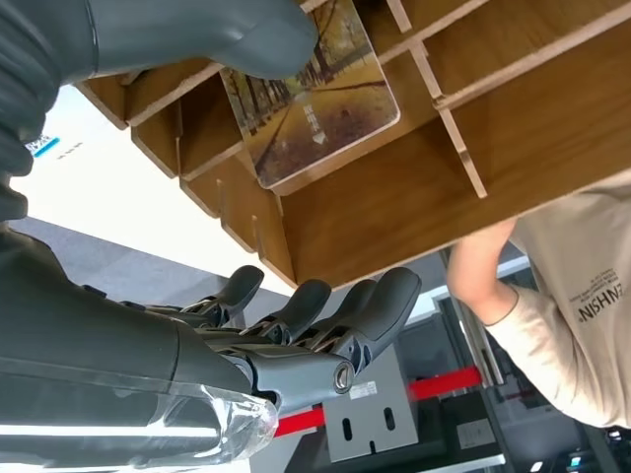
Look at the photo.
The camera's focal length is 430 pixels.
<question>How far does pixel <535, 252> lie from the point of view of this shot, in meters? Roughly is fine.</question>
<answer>0.76 m</answer>
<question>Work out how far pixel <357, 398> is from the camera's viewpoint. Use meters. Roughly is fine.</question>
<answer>0.99 m</answer>
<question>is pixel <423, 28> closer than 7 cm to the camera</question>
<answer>Nope</answer>
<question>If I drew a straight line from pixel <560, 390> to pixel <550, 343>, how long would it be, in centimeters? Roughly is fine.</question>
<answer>8 cm</answer>
